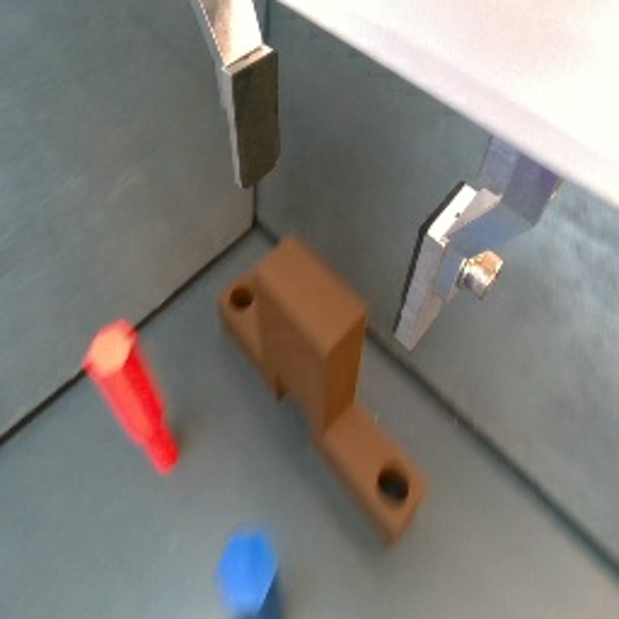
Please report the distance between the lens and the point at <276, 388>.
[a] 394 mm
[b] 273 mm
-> b
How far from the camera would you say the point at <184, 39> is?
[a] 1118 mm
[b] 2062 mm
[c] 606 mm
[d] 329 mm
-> d
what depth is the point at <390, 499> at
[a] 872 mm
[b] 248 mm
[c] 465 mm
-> b
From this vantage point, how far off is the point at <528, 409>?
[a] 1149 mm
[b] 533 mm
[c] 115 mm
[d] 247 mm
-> d
